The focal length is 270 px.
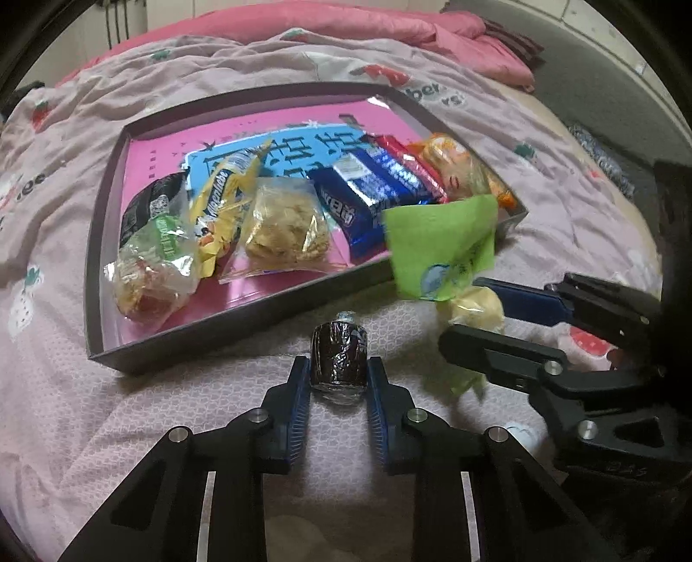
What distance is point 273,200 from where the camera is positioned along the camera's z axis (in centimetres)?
12.4

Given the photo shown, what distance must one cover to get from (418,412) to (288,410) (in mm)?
43

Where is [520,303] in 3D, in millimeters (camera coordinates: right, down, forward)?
(91, 4, 113)

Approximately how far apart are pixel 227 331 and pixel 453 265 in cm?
10.0

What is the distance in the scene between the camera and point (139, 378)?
0.102m

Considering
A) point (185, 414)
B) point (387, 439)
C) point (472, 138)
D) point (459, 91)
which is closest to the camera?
point (387, 439)

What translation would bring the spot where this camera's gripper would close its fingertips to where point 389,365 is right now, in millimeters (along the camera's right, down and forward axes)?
(26, 1, 2)

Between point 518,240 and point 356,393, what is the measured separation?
19.2 cm

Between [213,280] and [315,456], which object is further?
[213,280]

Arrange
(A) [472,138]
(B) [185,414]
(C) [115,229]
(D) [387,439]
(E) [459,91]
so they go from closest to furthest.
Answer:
(D) [387,439], (B) [185,414], (C) [115,229], (A) [472,138], (E) [459,91]

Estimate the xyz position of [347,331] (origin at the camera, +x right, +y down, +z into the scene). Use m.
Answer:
(0.003, 0.016, 0.117)

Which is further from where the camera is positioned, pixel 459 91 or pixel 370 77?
pixel 459 91

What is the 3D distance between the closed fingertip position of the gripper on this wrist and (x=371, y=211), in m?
0.085

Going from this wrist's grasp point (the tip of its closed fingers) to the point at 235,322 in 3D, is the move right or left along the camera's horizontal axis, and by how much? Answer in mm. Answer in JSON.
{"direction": "left", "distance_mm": 44}

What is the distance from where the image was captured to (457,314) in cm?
10.3

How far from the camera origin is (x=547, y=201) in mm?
226

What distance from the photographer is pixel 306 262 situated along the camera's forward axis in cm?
12.6

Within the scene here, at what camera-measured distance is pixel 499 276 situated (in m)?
0.172

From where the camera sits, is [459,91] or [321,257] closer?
[321,257]

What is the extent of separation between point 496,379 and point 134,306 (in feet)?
0.506

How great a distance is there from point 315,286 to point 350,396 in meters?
0.053

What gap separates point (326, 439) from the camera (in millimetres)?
111

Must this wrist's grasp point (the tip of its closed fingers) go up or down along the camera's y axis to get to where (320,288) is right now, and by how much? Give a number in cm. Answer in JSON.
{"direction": "up", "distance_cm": 3.8}

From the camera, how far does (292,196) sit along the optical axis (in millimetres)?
131

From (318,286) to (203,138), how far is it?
0.638 feet

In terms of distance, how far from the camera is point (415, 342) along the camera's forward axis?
14.1cm

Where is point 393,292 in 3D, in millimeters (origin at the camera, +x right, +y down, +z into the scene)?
(31, -2, 153)
